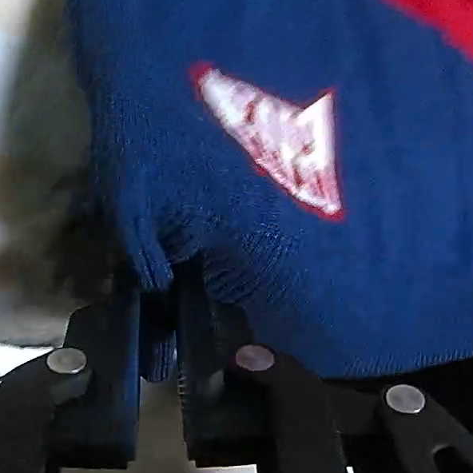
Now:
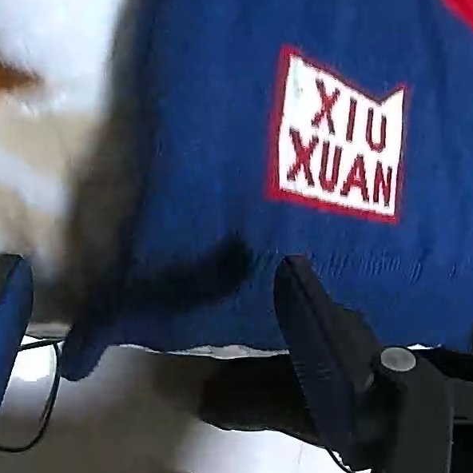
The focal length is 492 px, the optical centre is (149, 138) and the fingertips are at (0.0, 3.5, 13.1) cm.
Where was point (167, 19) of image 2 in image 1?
[76, 63]
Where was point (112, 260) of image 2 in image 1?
[41, 273]
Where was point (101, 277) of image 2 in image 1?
[33, 287]
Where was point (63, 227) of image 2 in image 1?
out of view
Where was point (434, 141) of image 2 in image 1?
[369, 137]
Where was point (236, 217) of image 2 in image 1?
[166, 227]
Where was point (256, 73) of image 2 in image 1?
[171, 97]
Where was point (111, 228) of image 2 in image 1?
[35, 246]
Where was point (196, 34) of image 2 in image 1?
[107, 71]
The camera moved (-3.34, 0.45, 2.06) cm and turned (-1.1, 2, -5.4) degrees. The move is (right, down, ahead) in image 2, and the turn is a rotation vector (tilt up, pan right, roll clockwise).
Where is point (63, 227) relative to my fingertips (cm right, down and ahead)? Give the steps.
In image 1: out of view, so can't triangulate
Estimated depth ~ 11.6 cm
Right of the camera = (x - centre x) * depth / focal length = (63 - 149) * 11.6 / 492 = -2.0 cm
Down from the camera = (y - centre y) * depth / focal length = (227 - 138) * 11.6 / 492 = 2.1 cm
Offset = (right, down, depth) - fingertips = (-2.0, 2.1, 11.6) - (0.0, 3.5, 13.1) = (-2.0, -1.4, -1.5) cm
Would closing now pinch that exact spot? maybe
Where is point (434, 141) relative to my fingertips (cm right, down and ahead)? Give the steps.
In image 1: (369, 137)
Lens distortion: too large to triangulate
Estimated depth ~ 19.1 cm
Right of the camera ~ 12.6 cm
Down from the camera ~ 0.1 cm
Offset = (right, down, depth) - fingertips = (12.6, 0.1, 19.1) - (0.0, 3.5, 13.1) = (12.6, -3.4, 6.0) cm
Would closing now pinch that exact spot? no
